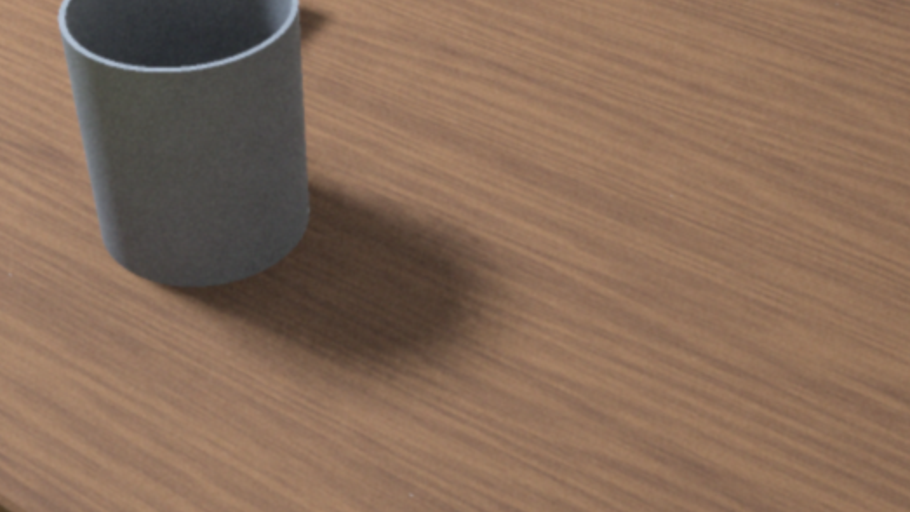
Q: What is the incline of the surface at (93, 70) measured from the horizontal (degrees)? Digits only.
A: 90
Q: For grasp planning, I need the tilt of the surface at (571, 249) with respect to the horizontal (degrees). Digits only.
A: 0
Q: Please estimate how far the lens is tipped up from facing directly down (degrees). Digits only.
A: 49
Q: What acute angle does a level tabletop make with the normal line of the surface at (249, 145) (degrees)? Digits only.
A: 1
